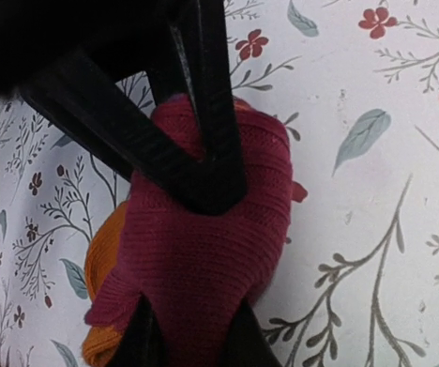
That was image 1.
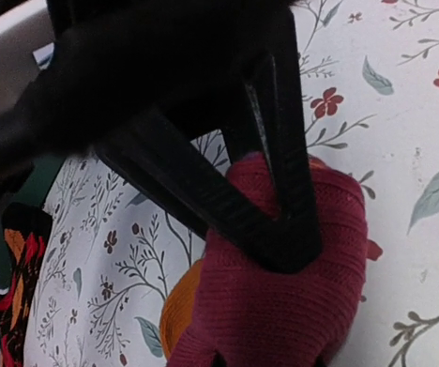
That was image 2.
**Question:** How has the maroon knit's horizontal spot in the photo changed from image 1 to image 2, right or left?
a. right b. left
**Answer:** a.

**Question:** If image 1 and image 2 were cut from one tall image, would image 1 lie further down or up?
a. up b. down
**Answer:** b.

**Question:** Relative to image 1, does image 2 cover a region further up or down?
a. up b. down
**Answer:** a.

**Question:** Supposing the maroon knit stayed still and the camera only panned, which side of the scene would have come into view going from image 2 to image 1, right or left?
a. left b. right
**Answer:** b.

